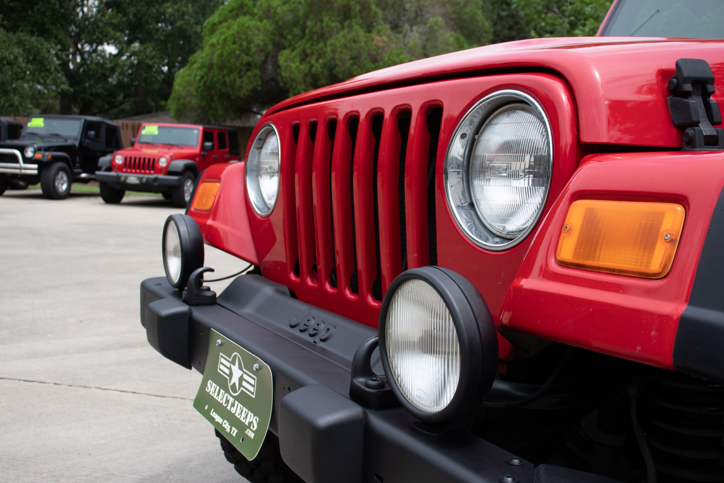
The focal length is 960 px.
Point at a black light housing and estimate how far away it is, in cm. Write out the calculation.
Position in the image: (465, 331)
Endpoints: (433, 266), (460, 419)
Size in pixels = √((460 − 433)² + (419 − 266)²) = 155 px
Actual size ≈ 16.3 cm
Distance from the camera = focal length × actual size ÷ size in pixels = 960 × 16.3 ÷ 155 = 101.0 cm
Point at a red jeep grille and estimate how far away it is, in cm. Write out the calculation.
Position in the image: (361, 201)
Endpoints: (330, 295), (394, 110)
Size in pixels = √((394 − 330)² + (295 − 110)²) = 196 px
Actual size ≈ 27.5 cm
Distance from the camera = focal length × actual size ÷ size in pixels = 960 × 27.5 ÷ 196 = 134.7 cm
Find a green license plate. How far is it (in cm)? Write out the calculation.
Position in the image: (236, 394)
Endpoints: (218, 332), (253, 458)
Size in pixels = √((253 − 218)² + (458 − 332)²) = 131 px
Actual size ≈ 18.4 cm
Distance from the camera = focal length × actual size ÷ size in pixels = 960 × 18.4 ÷ 131 = 134.8 cm
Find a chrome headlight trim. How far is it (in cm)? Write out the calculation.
Position in the image: (463, 160)
Endpoints: (473, 242), (495, 93)
Size in pixels = √((495 − 473)² + (242 − 93)²) = 151 px
Actual size ≈ 18.3 cm
Distance from the camera = focal length × actual size ÷ size in pixels = 960 × 18.3 ÷ 151 = 116.3 cm
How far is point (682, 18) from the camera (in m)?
1.66
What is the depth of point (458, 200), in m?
1.18
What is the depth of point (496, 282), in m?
1.13
